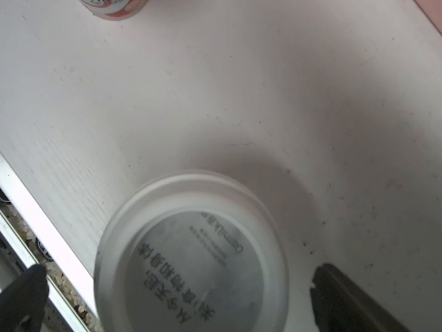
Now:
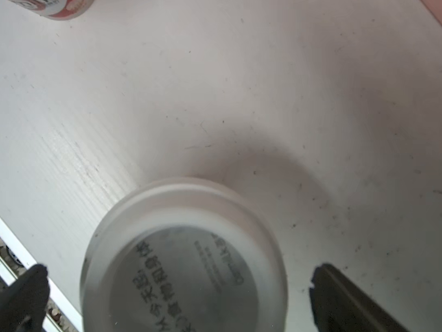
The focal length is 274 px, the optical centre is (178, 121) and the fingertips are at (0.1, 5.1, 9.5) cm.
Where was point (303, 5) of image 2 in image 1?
[330, 22]
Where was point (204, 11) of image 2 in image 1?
[244, 21]
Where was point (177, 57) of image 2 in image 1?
[218, 60]
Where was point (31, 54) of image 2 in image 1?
[81, 49]
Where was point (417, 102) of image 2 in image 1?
[431, 114]
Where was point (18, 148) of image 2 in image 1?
[61, 139]
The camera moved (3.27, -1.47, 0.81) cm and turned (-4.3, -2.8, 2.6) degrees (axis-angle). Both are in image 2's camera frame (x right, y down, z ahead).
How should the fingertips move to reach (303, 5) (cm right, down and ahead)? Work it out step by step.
In image 1: (330, 22)
Lens distortion: small
Corrected for the turn = (330, 22) rotated by (4.3, 2.8, -2.6) degrees = (348, -13)
Parallax in x = 348 - 303 = 45 px
Pixels from centre = 348 - 178 = 170 px
Depth = (focal length × move right - pixels from centre × move ahead) / parallax = (274 × 3.27 - 170 × 0.81) / 45 = (895.98 - 137.7) / 45 = 758.28 / 45 = 16.9 cm
Right of the camera ≈ 7.6 cm
Down from the camera ≈ -6.6 cm
From the fingertips = (right, down, depth) - fingertips = (7.6, -6.6, 16.9) - (0.1, 5.1, 9.5) = (7.5, -11.7, 7.4) cm
Between the fingers? no
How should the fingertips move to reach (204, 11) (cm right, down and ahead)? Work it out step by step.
In image 1: (244, 21)
Lens distortion: small
Corrected for the turn = (244, 21) rotated by (4.3, 2.8, -2.6) degrees = (255, -8)
Parallax in x = 255 - 204 = 51 px
Pixels from centre = 255 - 178 = 77 px
Depth = (focal length × move right - pixels from centre × move ahead) / parallax = (274 × 3.27 - 77 × 0.81) / 51 = (895.98 - 62.37) / 51 = 833.61 / 51 = 16.3 cm
Right of the camera ≈ 1.6 cm
Down from the camera ≈ -6.1 cm
From the fingertips = (right, down, depth) - fingertips = (1.6, -6.1, 16.3) - (0.1, 5.1, 9.5) = (1.5, -11.2, 6.8) cm
Between the fingers? no
